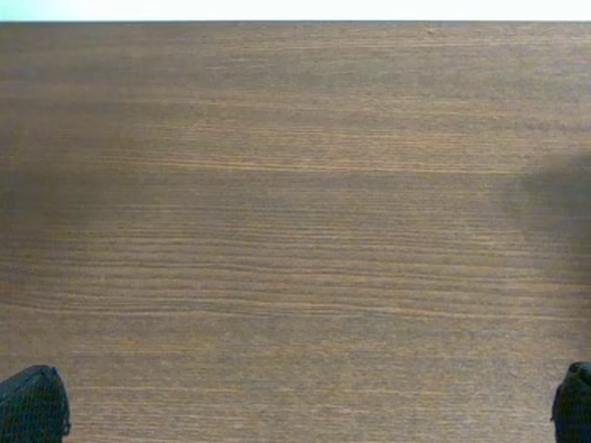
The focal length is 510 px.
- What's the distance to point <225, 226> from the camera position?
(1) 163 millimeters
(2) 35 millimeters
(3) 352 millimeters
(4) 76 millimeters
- 3
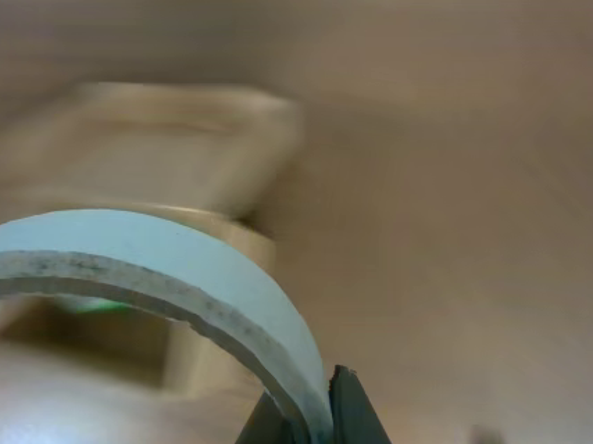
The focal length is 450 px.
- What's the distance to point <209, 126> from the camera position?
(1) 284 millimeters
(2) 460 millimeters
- 2
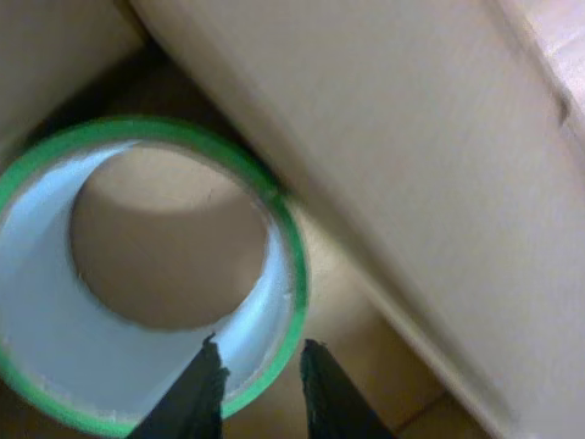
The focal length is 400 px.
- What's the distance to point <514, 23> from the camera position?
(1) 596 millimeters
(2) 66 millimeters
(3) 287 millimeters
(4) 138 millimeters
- 4
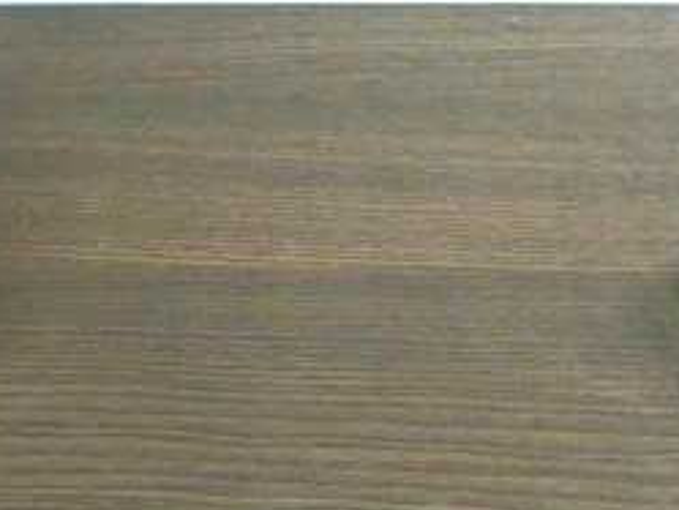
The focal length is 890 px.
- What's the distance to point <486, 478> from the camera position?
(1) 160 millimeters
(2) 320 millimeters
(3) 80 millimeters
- 2
